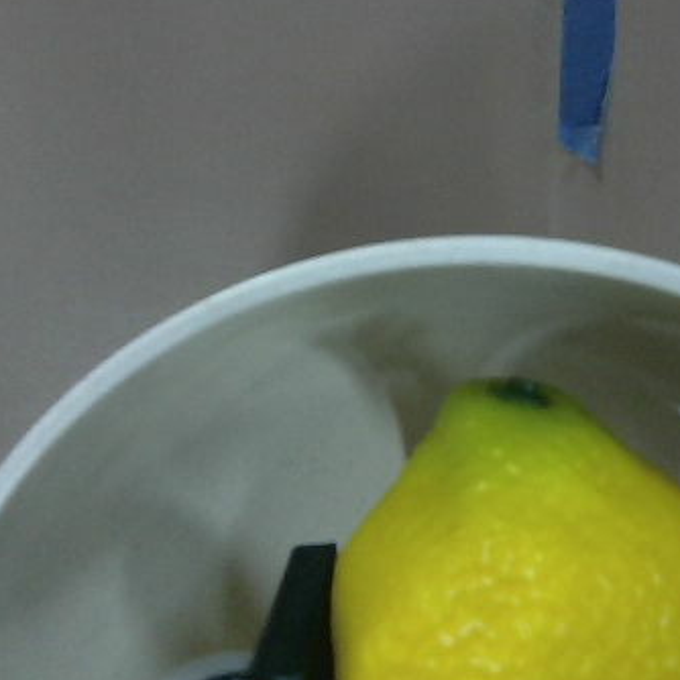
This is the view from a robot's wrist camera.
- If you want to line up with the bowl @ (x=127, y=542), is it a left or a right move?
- left
